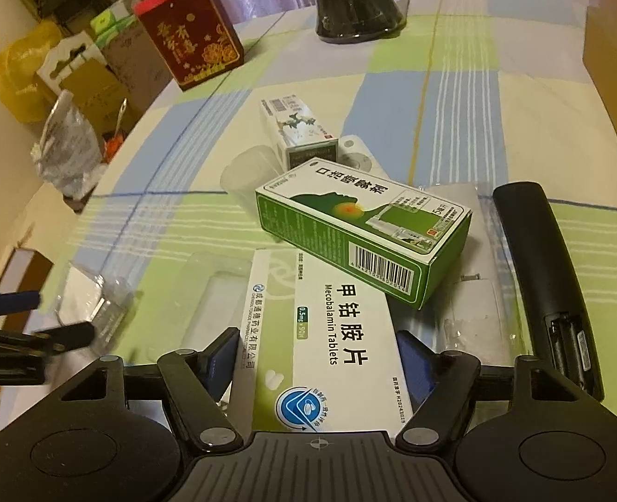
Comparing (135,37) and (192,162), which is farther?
(135,37)

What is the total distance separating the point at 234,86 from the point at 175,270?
28.0cm

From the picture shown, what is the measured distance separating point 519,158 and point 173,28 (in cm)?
45.2

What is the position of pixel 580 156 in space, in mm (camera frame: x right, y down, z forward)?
(216, -76, 206)

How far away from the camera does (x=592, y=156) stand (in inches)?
7.95

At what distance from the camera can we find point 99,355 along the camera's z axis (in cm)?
24.7

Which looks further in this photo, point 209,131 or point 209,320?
point 209,131

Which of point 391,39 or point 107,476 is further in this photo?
point 391,39

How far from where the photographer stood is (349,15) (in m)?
0.37

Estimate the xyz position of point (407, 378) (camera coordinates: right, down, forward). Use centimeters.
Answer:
(3.4, 4.5, 11.1)

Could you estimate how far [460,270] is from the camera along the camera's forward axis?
0.18 metres

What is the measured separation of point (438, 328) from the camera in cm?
17.4

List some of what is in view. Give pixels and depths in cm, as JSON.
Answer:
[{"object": "wrapped packet", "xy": [87, 303], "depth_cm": 24.4}, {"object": "black remote", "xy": [541, 276], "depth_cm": 16.7}, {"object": "white Mecobalamin tablet box", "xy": [329, 341], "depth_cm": 13.0}, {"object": "small white box", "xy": [297, 128], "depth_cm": 25.0}, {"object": "green medicine box", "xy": [366, 229], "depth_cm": 16.6}]

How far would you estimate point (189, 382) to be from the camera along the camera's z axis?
79mm

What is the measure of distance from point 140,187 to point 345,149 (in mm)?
250

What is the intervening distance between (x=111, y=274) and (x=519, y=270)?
0.35 metres

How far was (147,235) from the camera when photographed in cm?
31.7

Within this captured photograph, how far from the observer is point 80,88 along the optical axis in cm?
89.3
